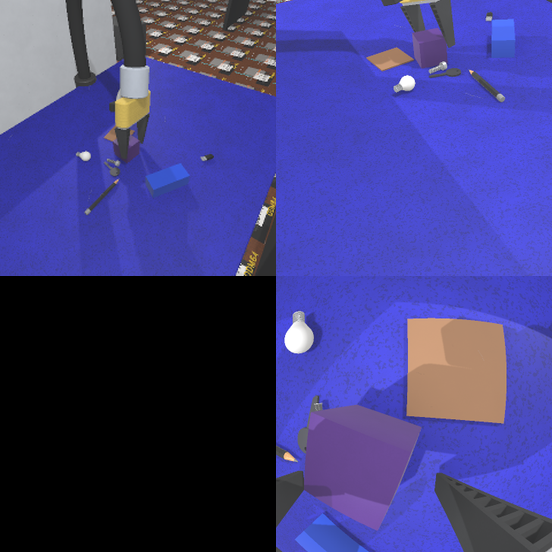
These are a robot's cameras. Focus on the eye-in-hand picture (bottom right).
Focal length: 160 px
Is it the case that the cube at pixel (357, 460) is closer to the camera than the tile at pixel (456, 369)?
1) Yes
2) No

1) Yes

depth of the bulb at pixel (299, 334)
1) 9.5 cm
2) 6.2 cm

1) 9.5 cm

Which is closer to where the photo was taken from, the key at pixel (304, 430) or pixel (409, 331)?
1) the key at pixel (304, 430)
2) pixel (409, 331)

2) pixel (409, 331)

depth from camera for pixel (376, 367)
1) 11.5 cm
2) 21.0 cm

1) 11.5 cm

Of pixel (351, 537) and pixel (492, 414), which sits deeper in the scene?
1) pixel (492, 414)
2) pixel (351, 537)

2) pixel (351, 537)

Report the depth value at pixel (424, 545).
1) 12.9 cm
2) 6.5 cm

1) 12.9 cm

